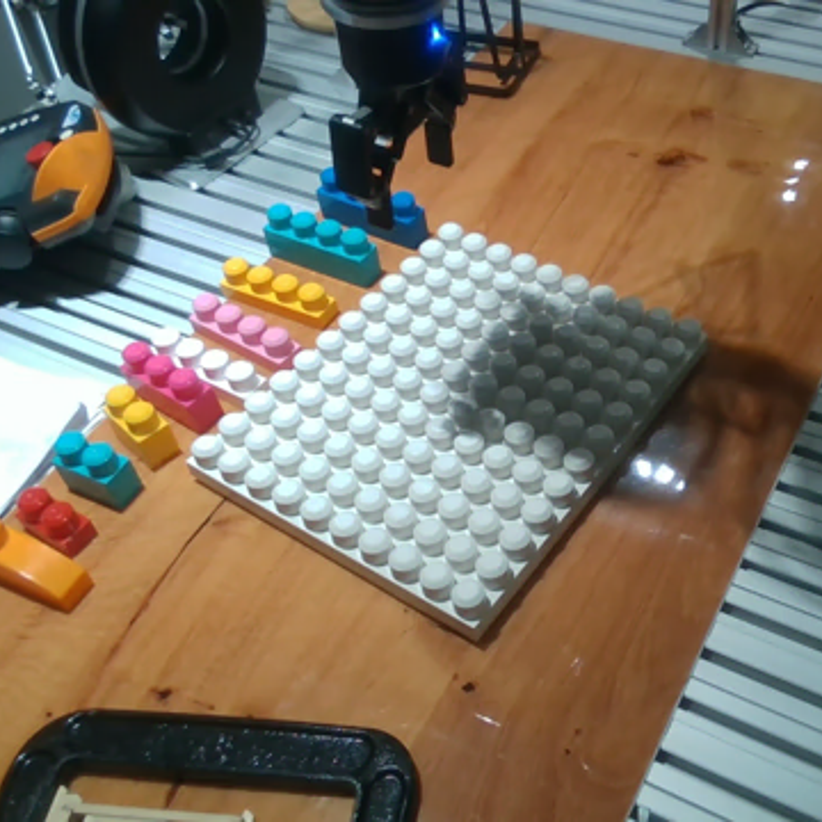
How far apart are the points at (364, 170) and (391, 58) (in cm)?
7.9
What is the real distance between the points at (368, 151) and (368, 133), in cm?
1.3
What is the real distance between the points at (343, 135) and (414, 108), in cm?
6.0
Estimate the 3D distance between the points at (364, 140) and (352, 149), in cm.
1.3
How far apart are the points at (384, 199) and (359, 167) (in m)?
0.05
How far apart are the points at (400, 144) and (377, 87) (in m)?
0.05
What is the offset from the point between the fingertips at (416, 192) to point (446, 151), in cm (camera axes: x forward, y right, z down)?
1.4, 2.2, -3.6
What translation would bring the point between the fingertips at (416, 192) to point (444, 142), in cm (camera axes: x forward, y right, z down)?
0.8, 2.1, -4.2
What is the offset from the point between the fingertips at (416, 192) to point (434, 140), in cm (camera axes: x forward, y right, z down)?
1.1, 1.3, -4.5
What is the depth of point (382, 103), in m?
0.74
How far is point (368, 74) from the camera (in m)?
0.72
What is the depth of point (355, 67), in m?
0.72
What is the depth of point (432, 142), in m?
0.85
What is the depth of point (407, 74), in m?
0.72
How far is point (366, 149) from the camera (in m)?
0.73
